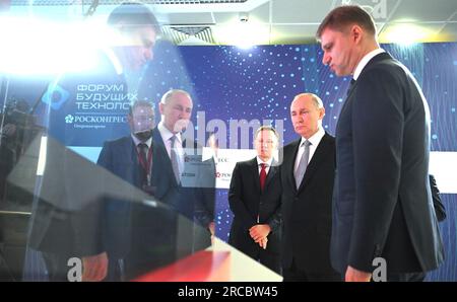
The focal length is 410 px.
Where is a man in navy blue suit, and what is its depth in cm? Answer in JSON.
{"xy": [379, 158], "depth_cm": 139.9}
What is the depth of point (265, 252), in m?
2.113
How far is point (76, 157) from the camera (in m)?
1.921
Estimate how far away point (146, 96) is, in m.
2.035
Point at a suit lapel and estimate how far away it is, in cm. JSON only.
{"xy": [315, 160], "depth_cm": 205.2}
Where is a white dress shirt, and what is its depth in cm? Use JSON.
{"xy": [312, 146], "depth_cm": 213.5}
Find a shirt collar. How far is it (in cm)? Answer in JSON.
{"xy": [366, 62], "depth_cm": 156.4}
